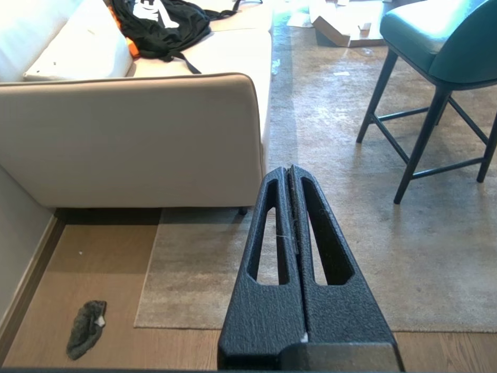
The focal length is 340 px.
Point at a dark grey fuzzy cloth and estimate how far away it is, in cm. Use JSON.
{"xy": [87, 332], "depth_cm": 111.5}
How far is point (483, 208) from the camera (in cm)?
132.6
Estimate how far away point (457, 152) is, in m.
1.50
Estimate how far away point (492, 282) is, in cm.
115.4
